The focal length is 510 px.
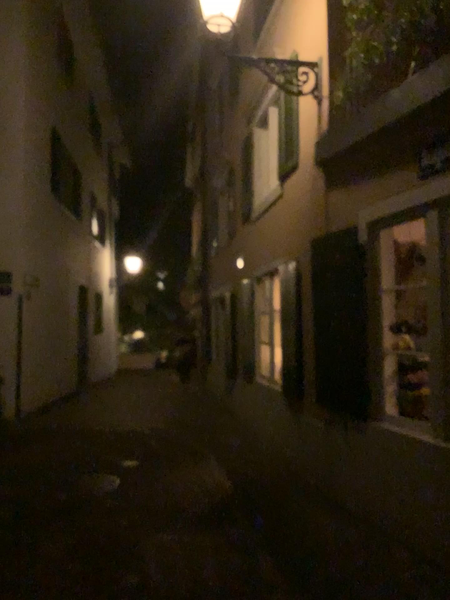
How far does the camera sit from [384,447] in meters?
3.68

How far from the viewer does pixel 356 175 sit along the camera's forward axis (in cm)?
409

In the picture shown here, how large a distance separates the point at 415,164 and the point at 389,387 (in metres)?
1.67

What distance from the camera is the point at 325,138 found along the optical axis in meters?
4.39

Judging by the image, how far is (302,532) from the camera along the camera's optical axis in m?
3.82

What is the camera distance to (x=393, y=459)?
3574 mm

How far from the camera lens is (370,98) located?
150 inches

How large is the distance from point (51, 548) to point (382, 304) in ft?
9.99

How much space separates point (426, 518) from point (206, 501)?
2.04 m

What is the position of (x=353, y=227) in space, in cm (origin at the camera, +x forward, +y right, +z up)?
(416, 106, 54)

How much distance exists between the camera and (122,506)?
4.54m

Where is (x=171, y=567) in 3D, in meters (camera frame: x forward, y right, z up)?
(3.36, -0.35, -1.80)

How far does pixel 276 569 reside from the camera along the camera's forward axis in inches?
129

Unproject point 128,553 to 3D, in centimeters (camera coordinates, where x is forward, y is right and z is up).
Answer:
(357, -67, -182)

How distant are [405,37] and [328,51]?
4.94 feet

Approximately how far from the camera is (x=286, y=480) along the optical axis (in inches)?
195
